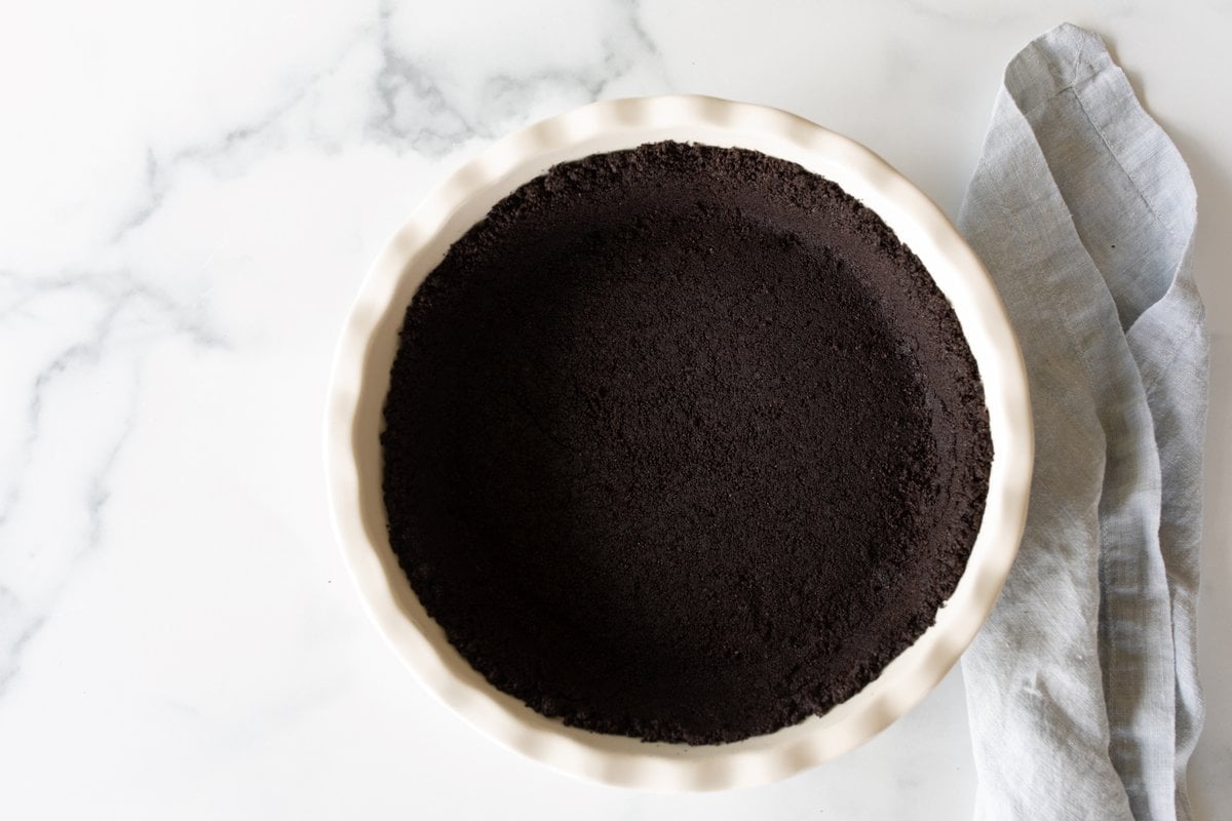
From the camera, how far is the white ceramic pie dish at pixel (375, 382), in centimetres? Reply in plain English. Looks like 45 cm.
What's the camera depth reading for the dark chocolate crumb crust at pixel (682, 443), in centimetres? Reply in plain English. 48 cm from the camera.
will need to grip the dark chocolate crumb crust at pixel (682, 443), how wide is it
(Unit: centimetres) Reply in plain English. I'd say 24 cm.
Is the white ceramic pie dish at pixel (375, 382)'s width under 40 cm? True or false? True
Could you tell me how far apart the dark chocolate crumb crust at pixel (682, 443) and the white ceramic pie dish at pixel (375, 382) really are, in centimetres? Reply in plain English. I'd say 12 cm.
